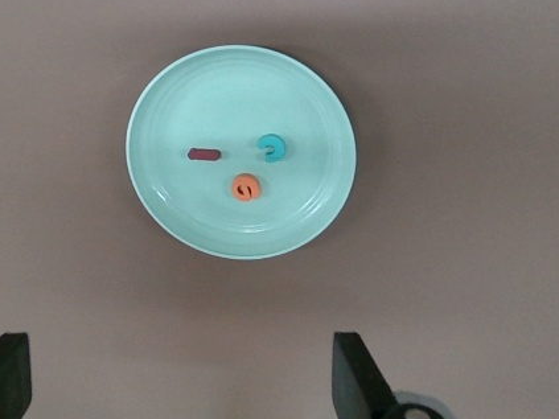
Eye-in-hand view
If you want to line up with the green plate near column 227, row 97, is it a left or a right move?
I'm going with right.
How much does the wrist need to advance for the fingertips to be even with the green plate near column 227, row 97 (millimetres)?
Approximately 285 mm.
From the wrist camera's point of view, how high or low is the green plate near column 227, row 97 relative to the gripper's aim (millimetres)?
It's 83 mm up.
